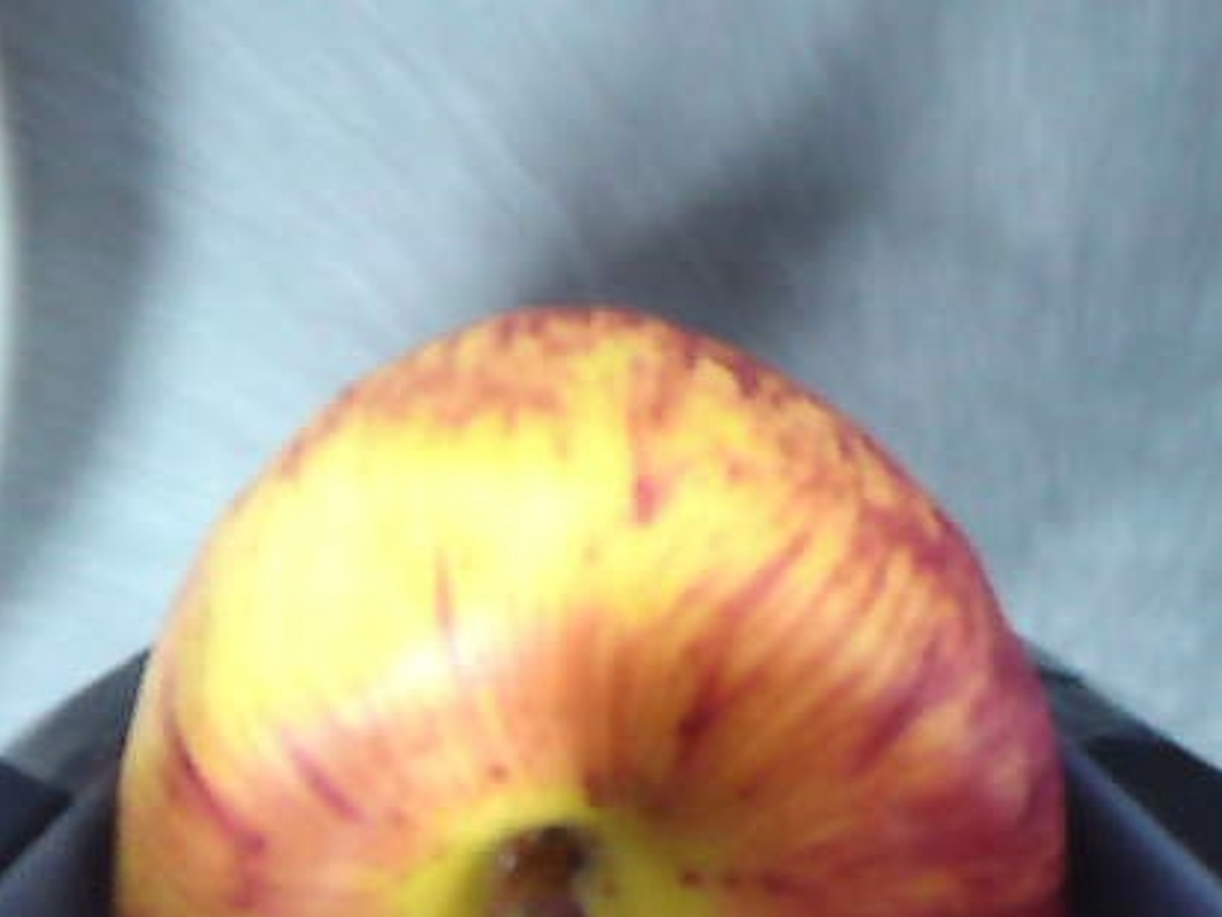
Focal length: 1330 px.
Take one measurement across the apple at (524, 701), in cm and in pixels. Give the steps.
Actual span ≈ 5.9 cm
Opposite edges: (140, 701), (1042, 701)
Span in pixels = 1042 - 140 = 902 px
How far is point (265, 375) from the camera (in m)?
0.173
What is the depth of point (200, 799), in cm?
8.1
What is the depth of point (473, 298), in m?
0.171
